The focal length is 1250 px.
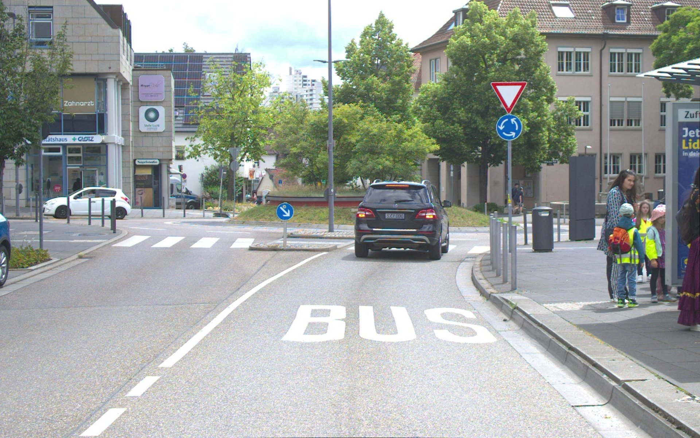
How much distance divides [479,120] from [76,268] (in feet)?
163

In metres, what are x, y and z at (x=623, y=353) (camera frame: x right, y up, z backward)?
(2.40, -1.21, -10.89)

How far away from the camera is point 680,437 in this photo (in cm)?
741

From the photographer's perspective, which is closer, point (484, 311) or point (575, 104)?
point (484, 311)

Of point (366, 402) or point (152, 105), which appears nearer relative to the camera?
point (366, 402)

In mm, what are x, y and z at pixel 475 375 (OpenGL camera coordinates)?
(1096, -1371, -10725)

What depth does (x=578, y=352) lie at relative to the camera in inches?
442

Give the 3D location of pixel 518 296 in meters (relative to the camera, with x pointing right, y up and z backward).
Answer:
(2.38, -1.13, -17.40)

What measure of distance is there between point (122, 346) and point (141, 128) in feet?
205

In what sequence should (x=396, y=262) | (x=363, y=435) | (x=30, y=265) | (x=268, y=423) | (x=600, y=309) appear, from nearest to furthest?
(x=363, y=435) → (x=268, y=423) → (x=600, y=309) → (x=30, y=265) → (x=396, y=262)

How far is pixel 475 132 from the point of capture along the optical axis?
7217 centimetres

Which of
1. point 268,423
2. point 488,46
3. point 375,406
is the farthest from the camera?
point 488,46

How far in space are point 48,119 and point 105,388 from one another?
1656 cm

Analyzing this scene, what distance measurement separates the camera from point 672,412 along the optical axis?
7.99 m

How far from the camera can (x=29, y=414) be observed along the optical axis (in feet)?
28.6

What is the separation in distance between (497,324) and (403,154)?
34.4 meters

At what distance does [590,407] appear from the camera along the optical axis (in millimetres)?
9294

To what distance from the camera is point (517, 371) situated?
433 inches

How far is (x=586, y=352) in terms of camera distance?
10990 millimetres

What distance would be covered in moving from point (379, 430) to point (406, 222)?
18882 millimetres

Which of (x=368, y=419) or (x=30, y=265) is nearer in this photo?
(x=368, y=419)

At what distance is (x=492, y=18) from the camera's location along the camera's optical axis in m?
74.5

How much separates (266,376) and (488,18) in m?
64.9
